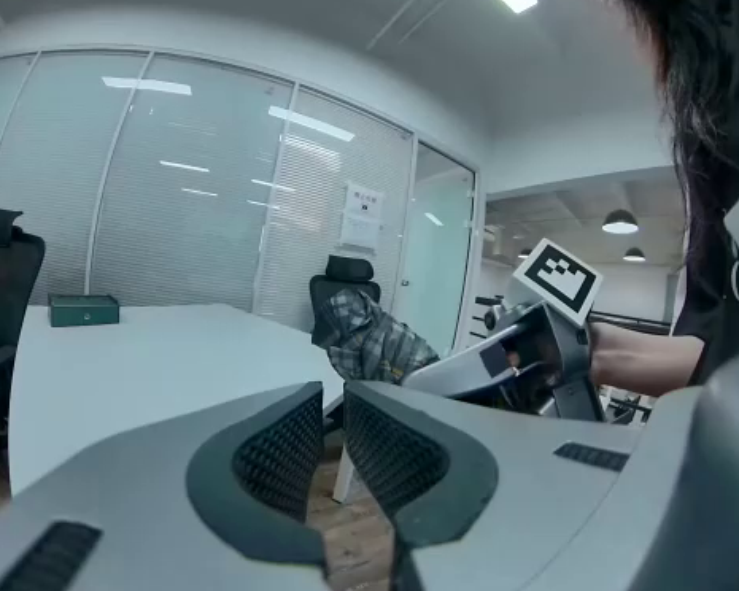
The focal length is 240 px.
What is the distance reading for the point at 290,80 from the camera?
120.8 cm

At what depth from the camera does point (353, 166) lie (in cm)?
158.0

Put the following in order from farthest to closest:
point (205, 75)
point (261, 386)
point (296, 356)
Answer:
point (205, 75)
point (296, 356)
point (261, 386)

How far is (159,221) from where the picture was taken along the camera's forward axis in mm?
1014

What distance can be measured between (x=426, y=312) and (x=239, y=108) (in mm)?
2177

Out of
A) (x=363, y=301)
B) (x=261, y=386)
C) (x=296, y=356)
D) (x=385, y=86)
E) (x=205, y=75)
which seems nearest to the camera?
(x=363, y=301)

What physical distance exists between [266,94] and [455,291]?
232.2 cm

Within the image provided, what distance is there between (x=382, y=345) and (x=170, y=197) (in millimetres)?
1529

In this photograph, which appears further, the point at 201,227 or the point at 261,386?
the point at 201,227

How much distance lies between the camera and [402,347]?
194 millimetres

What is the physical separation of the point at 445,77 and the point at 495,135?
2.741 ft

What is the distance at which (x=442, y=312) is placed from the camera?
232.4cm

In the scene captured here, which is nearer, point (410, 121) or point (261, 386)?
point (261, 386)

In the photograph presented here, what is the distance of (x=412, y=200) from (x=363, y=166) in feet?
1.657

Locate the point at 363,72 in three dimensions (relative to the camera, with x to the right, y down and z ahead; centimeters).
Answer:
(1.8, -180.2, 147.9)

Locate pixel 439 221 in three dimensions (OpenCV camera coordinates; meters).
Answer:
(0.654, -0.665, 2.136)

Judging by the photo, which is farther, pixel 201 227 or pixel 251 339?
pixel 201 227

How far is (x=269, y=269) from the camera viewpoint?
1410 mm

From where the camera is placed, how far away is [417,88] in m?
1.754

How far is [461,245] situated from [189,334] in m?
2.342

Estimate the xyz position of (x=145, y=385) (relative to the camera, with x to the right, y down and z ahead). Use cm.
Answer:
(-44.8, 20.3, 35.7)

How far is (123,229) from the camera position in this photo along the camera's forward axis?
0.902 metres

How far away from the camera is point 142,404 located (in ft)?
1.005
